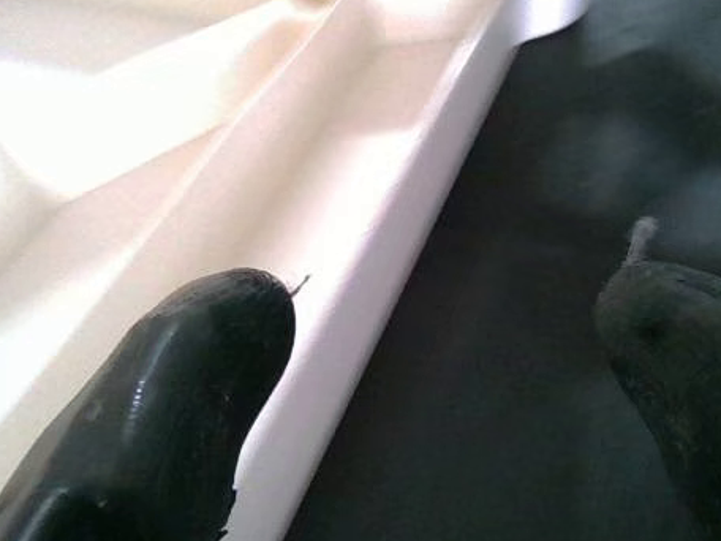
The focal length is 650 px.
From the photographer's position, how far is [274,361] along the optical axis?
9.0cm

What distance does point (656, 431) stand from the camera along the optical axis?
82 millimetres

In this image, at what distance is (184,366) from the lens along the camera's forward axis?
2.72 inches

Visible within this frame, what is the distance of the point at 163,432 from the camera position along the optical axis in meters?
0.06

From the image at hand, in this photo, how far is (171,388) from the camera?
0.07 meters

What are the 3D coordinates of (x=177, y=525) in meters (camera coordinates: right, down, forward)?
(-0.018, 0.025, 0.063)

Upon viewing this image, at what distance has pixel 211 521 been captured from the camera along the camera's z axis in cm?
7.1

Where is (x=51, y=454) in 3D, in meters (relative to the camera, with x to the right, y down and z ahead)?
(-0.028, 0.017, 0.060)

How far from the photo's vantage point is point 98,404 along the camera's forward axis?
2.53 inches

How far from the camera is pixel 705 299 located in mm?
73

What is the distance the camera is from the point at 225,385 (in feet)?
0.25

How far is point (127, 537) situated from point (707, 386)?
0.204 feet

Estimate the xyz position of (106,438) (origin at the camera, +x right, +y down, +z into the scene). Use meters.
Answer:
(-0.023, 0.016, 0.060)

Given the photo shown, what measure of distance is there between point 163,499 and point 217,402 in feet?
0.04
